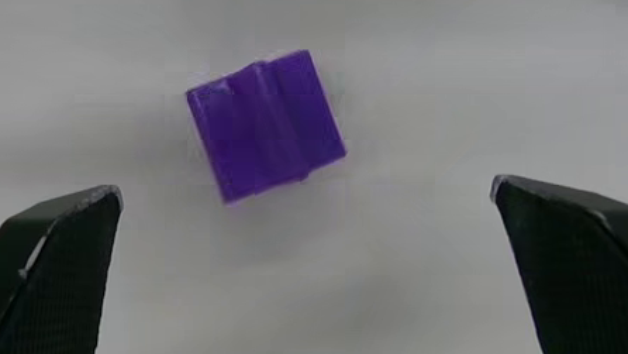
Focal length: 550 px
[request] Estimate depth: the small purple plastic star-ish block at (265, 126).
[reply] The z-distance from the camera to the small purple plastic star-ish block at (265, 126) is 132 millimeters.
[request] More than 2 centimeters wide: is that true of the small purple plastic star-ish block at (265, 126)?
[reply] Yes
